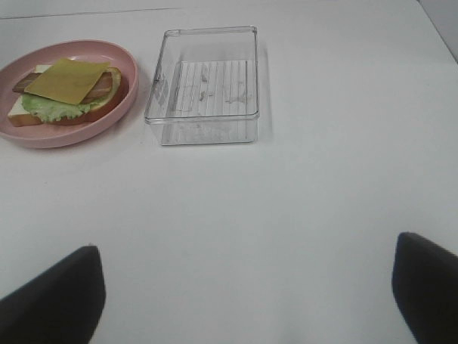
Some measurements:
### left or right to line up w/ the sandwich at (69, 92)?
Left.

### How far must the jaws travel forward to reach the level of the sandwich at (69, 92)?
Approximately 37.8 cm.

